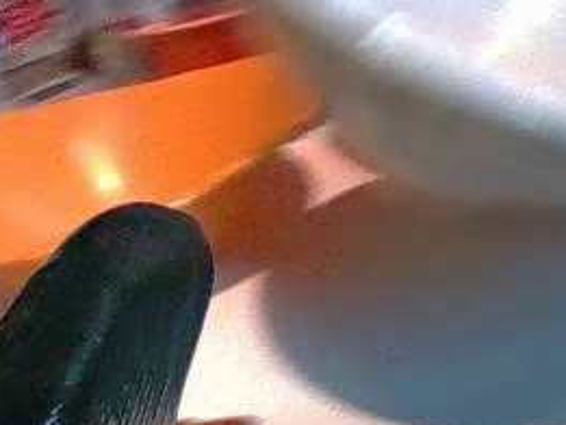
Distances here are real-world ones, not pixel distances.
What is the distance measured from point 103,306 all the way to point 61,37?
19.30 inches

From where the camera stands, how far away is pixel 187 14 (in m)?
0.479

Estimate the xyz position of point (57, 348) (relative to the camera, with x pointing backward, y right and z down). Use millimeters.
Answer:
(-71, -17, 11)

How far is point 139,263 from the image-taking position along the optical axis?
0.084 m

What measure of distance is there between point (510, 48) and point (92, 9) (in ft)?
1.097

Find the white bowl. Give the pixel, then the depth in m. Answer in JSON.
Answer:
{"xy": [493, 1], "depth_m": 0.293}

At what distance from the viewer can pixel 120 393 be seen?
7.4cm

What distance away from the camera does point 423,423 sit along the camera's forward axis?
0.253 meters

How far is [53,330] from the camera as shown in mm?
73

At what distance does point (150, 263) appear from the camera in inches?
3.37

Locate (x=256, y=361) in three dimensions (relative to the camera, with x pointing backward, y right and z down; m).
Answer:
(-0.304, -0.008, 0.050)

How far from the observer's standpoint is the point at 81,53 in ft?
1.795

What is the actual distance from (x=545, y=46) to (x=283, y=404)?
14.2 cm

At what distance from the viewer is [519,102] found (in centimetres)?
16.8
